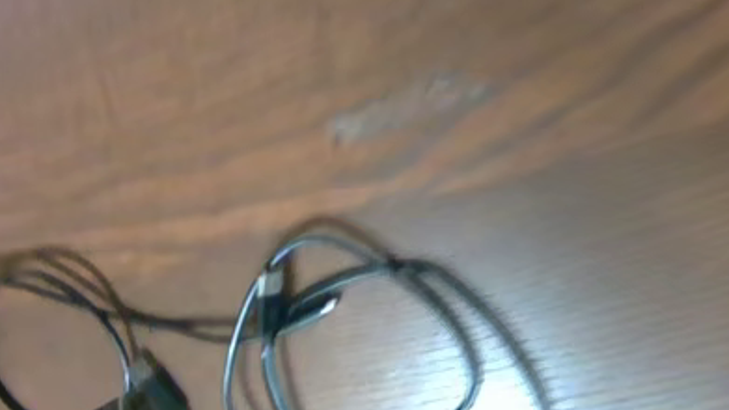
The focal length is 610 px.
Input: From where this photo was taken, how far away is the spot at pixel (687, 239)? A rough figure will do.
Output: 25 cm
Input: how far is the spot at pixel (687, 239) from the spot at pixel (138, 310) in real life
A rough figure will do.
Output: 31 cm
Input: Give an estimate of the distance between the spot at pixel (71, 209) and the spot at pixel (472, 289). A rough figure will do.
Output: 25 cm
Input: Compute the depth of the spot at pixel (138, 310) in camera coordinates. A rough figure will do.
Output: 38 cm
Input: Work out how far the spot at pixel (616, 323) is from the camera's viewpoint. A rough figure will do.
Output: 27 cm
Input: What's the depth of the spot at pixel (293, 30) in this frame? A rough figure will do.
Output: 31 cm
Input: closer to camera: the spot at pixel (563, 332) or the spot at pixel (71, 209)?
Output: the spot at pixel (563, 332)
